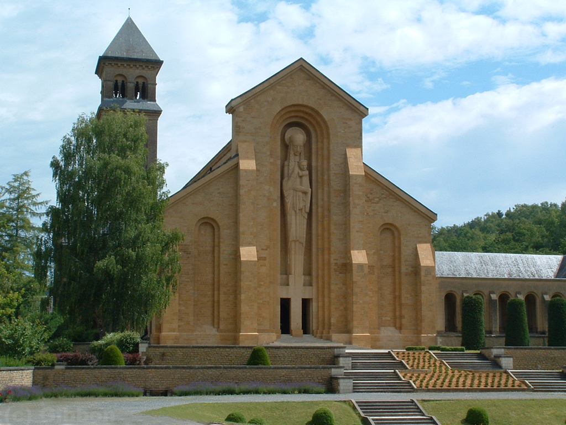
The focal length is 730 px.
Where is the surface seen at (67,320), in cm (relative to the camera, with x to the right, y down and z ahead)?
(-1080, 539, 3644)

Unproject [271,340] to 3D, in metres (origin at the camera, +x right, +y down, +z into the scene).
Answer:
(-0.63, 6.78, 38.62)

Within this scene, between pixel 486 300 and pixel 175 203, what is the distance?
23897mm

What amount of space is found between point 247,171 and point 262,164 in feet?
4.42

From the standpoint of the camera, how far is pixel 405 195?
1646 inches

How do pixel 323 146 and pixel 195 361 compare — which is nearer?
pixel 195 361

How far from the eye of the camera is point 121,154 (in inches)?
1470

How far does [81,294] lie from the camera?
3491cm

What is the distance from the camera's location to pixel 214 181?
39781 millimetres

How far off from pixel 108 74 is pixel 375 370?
37122mm

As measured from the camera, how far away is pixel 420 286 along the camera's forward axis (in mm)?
40906

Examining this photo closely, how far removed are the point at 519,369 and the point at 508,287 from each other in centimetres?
1638

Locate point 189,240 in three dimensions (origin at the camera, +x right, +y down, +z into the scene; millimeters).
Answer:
(-5007, 1521, 38812)

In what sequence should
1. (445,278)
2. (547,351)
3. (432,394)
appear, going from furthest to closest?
(445,278), (547,351), (432,394)

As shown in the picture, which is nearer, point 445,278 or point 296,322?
point 296,322

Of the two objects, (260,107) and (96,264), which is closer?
(96,264)

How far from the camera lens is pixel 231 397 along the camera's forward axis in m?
28.1

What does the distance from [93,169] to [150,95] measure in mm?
25549

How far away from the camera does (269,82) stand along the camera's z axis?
134 feet

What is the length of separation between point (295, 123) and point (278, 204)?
5.06 meters

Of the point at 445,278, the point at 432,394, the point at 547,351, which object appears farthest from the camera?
the point at 445,278

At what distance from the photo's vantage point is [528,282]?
2031 inches

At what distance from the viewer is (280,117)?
136 ft
